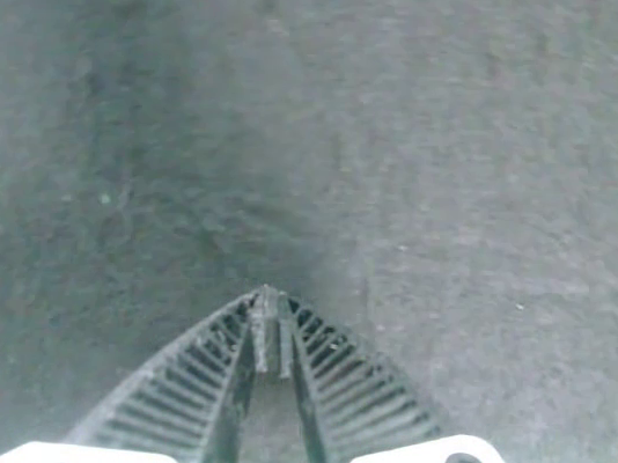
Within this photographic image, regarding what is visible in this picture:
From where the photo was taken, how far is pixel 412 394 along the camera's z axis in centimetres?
9.3

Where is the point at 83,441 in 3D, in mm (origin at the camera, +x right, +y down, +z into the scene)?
(-35, 32, 82)

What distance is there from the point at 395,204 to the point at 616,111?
2.45 inches

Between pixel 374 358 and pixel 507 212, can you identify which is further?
pixel 507 212

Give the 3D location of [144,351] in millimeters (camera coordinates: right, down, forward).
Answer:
(-44, 32, 142)

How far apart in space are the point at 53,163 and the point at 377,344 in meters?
0.102

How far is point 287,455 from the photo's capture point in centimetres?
13.9

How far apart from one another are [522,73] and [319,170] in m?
0.059

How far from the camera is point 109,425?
8.5 cm

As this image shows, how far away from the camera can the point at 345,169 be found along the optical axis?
0.463ft

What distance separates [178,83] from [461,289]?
95 millimetres

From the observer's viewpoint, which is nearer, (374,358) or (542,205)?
(374,358)

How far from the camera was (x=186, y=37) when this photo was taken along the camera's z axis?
145 millimetres

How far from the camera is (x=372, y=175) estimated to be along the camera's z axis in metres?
0.141

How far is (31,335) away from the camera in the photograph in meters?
0.144

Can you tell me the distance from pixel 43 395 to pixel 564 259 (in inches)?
5.60

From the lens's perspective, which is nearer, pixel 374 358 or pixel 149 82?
pixel 374 358

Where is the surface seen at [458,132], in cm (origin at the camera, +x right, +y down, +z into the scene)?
(4.0, -2.6, 14.0)

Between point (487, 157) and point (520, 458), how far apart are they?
7.6 centimetres

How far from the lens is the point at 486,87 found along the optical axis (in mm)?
140

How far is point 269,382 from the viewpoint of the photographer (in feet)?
0.456
